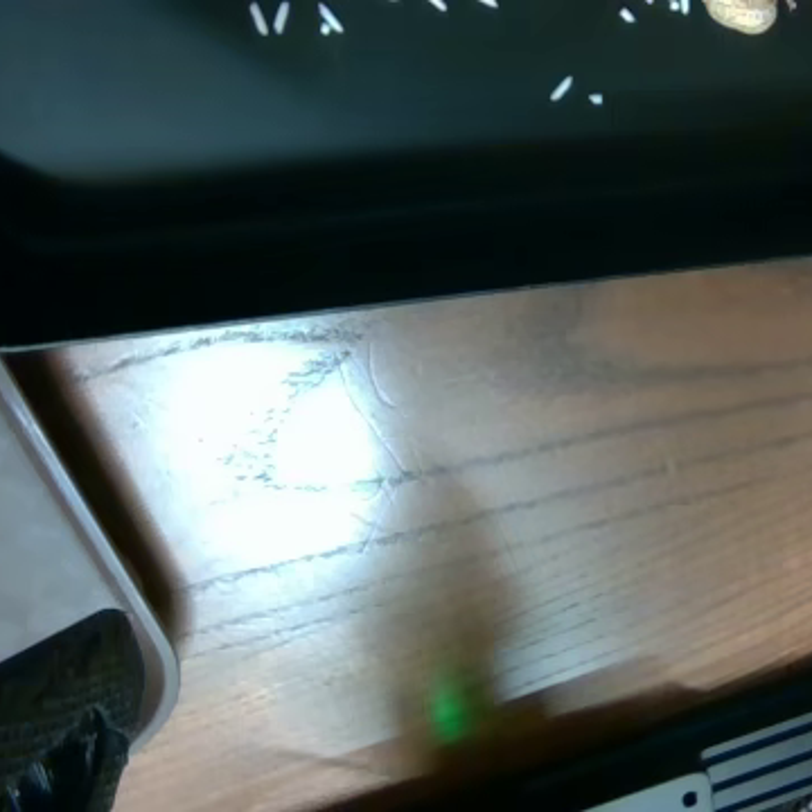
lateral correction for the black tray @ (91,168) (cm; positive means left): 9
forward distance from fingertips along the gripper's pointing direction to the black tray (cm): 10
